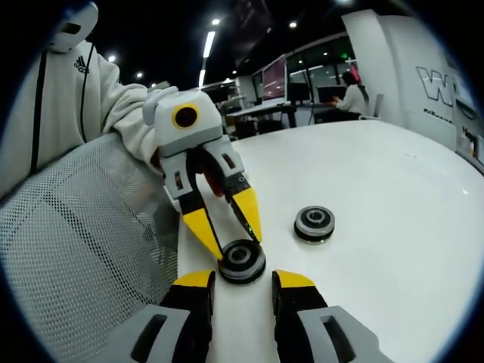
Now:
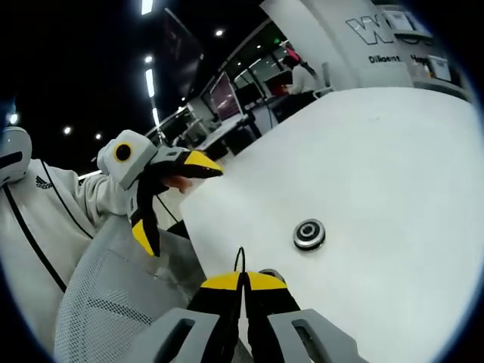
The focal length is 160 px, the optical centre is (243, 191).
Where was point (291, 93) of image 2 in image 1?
[338, 107]
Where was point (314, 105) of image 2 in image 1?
[358, 123]
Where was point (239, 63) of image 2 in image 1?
[300, 62]
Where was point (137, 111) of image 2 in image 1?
[186, 67]
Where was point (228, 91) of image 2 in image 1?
[282, 73]
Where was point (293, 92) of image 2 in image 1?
[340, 108]
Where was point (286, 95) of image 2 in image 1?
[333, 108]
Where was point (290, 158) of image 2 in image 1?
[317, 152]
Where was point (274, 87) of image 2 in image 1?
[324, 96]
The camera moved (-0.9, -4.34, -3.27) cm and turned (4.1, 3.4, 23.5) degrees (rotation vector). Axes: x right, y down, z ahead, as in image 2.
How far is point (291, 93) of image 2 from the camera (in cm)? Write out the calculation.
Same point in image 1: (338, 107)
Lens distortion: too large to triangulate
Estimated depth ≈ 179.7 cm
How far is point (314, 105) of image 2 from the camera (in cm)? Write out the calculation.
Same point in image 1: (358, 123)
Lens distortion: too large to triangulate
Estimated depth ≈ 73.4 cm
